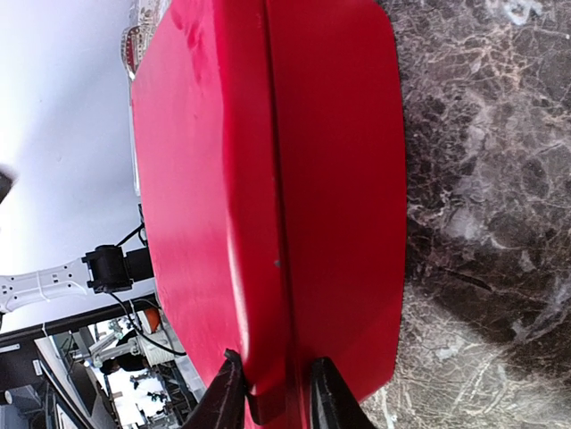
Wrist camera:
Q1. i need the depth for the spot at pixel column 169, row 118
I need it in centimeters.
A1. 10.3 centimeters

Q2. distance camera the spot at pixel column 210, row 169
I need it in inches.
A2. 2.9 inches

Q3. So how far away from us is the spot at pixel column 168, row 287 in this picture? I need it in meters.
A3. 0.178 meters

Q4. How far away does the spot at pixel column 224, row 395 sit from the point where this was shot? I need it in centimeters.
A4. 6.7 centimeters

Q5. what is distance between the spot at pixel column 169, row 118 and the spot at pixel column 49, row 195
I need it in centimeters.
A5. 68.7 centimeters

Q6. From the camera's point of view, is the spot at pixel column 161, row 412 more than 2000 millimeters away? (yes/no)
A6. yes

